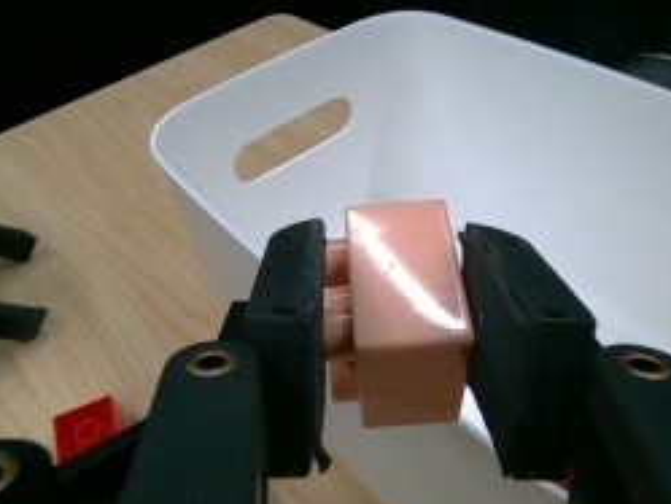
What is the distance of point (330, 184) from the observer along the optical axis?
0.370 m

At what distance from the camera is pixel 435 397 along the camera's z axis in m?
0.102

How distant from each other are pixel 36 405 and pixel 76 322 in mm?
62

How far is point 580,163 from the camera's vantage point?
29.5cm

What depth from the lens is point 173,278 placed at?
0.407 metres

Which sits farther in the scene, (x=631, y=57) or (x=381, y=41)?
(x=631, y=57)

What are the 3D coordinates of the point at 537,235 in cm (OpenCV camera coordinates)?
(11.9, -1.0, 34.2)

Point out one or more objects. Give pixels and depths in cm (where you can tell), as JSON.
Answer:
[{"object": "pink brick", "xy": [397, 308], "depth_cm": 9.7}, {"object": "slot handle", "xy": [295, 138]}, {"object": "white bin", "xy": [637, 184], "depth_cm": 27.6}]

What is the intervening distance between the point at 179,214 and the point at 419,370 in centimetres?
38.6

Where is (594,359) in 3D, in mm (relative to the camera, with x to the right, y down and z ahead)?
(32, 13, 73)

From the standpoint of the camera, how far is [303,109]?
32.7 centimetres

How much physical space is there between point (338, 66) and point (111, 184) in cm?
25.6

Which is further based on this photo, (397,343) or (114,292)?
(114,292)

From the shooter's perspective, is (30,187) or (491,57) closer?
(491,57)

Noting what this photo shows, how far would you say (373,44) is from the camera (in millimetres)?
333

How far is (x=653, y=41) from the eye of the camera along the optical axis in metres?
1.826

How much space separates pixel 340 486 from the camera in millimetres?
291

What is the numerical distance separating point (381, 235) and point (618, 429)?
0.191ft
